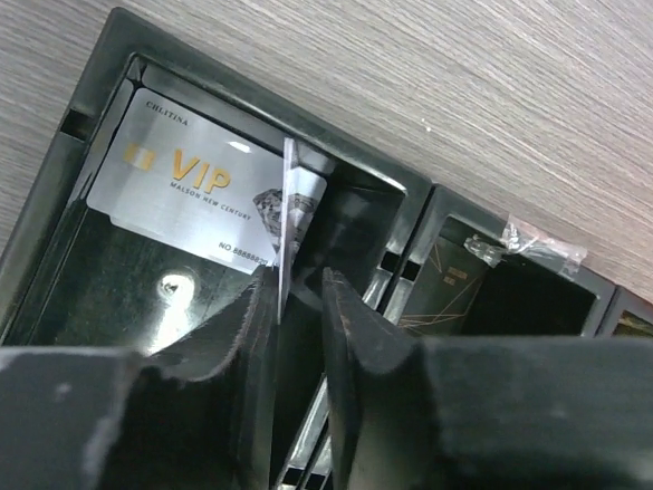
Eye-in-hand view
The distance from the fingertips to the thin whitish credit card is 0.077 m.
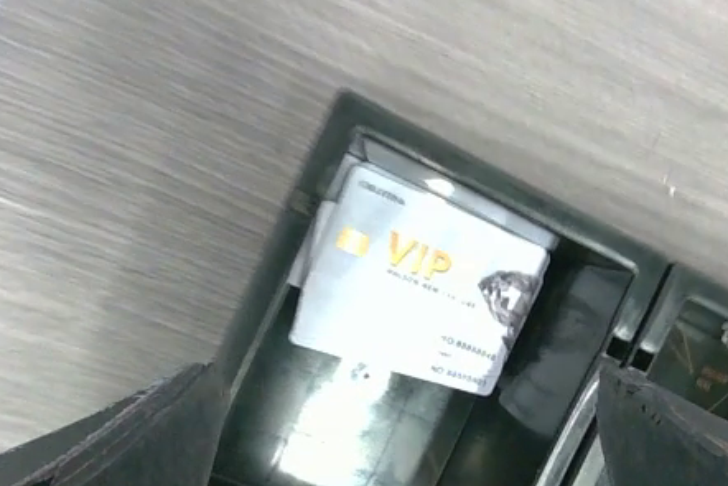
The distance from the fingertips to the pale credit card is 0.102 m.
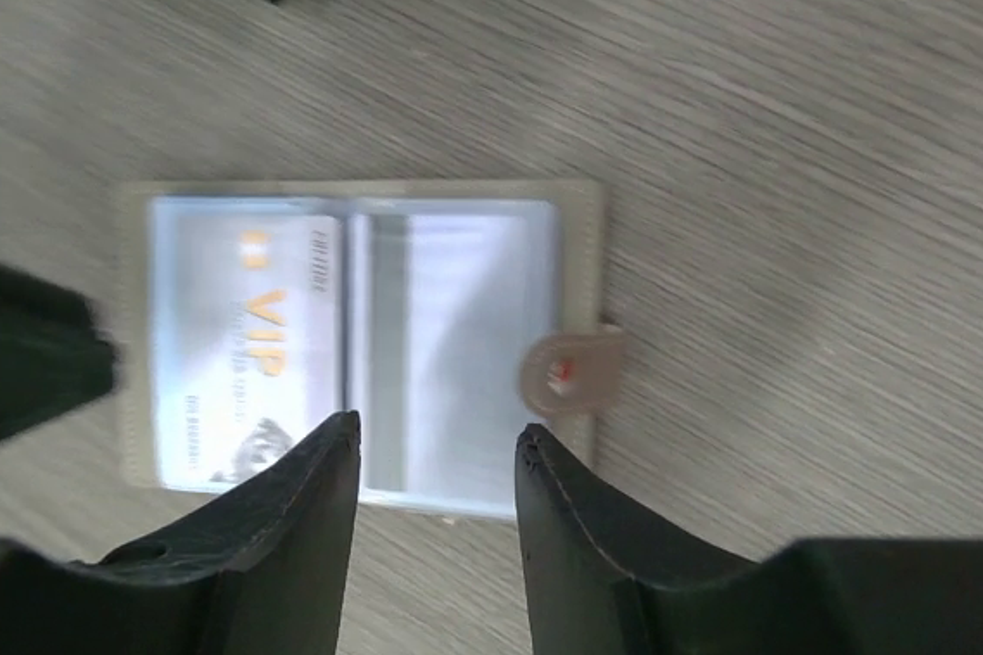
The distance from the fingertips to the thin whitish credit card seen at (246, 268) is 0.096 m.
